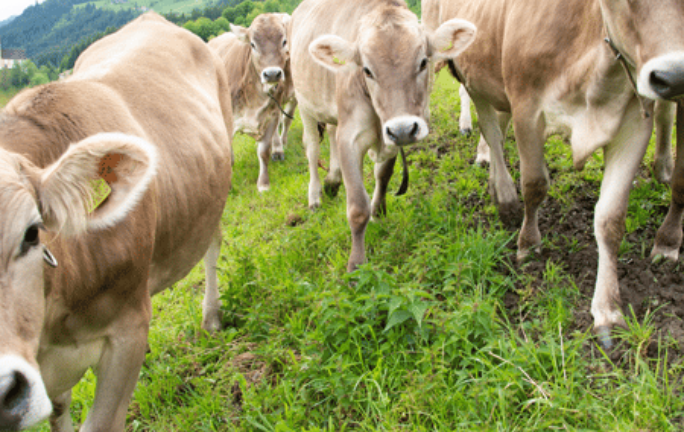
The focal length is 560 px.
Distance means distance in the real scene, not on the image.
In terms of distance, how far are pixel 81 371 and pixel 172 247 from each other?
2.93ft

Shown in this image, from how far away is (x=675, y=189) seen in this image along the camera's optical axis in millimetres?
3505

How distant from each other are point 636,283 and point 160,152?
3025mm

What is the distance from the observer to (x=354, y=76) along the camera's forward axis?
5.00 meters

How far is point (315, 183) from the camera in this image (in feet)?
23.2

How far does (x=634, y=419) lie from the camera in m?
2.52

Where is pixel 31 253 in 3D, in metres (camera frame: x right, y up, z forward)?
(-1.09, -0.13, 2.11)

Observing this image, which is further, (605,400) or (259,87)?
(259,87)

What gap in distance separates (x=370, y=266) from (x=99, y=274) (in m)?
1.86

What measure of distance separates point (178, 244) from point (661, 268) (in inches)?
121

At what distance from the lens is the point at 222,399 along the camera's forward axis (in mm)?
3861

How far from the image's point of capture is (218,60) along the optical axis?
5330mm

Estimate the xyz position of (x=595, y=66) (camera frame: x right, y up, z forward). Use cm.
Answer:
(155, 91, 328)

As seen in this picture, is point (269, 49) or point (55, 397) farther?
point (269, 49)

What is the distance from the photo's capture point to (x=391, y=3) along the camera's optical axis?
5298mm

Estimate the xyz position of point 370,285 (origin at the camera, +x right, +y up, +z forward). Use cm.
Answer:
(21, -49, 403)

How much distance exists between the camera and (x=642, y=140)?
3.34 m

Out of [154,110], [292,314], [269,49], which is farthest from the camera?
[269,49]

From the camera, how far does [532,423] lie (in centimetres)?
273

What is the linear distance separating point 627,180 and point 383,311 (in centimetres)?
176

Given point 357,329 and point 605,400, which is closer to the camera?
point 605,400

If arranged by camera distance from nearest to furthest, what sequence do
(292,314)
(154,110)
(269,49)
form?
(154,110) → (292,314) → (269,49)

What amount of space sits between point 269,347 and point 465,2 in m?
3.60
